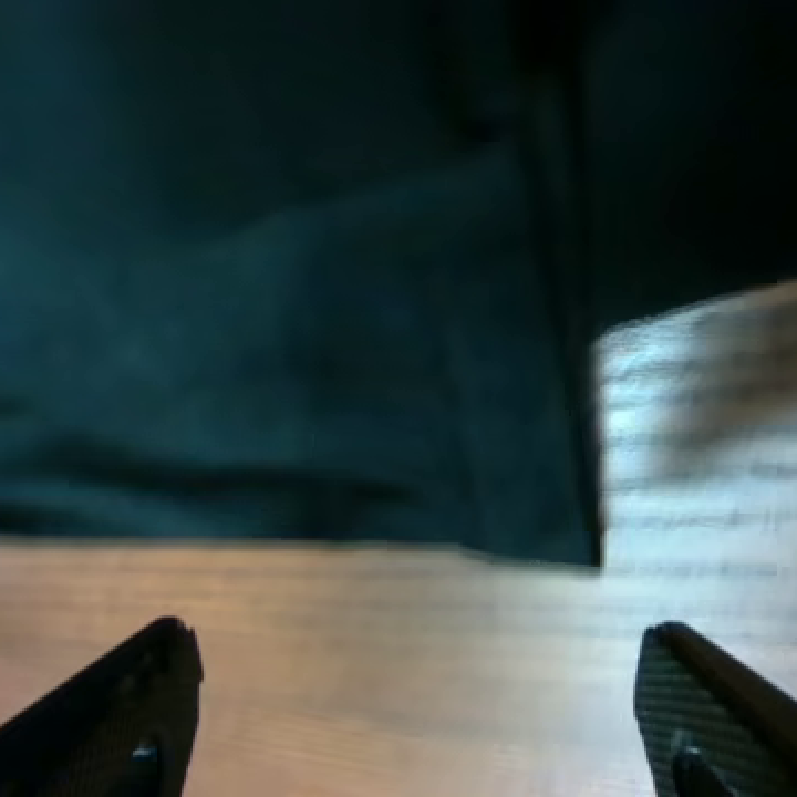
The planar move that aligns the end effector with the cloth near (129,291) is 4.8 centimetres left and 3.7 centimetres up.
Only counting the approach direction, the cloth near (129,291) is forward of the fingertip plane by 4.4 centimetres.
